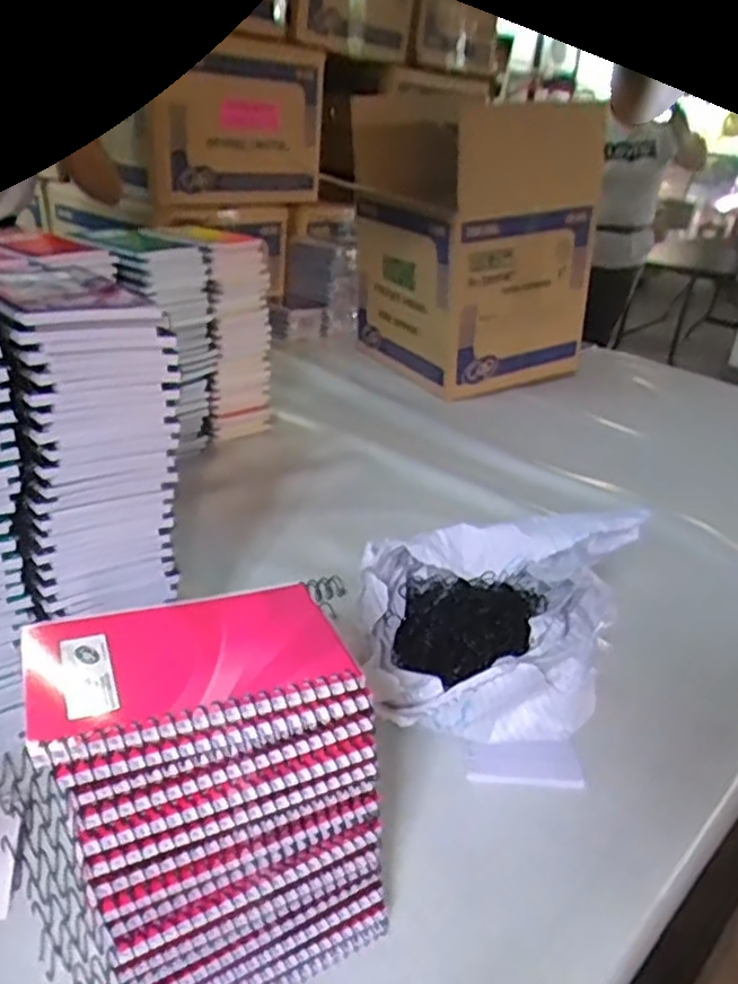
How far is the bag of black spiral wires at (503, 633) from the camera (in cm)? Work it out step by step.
Edge pixels: (360, 614), (613, 614)
Actual span ≈ 18.6 cm
Span in the image = 613 − 360 = 253 px
Focal length ≈ 750 px
Depth = focal length × actual span / span in the image = 750 × 18.6 / 253 = 55.1 cm
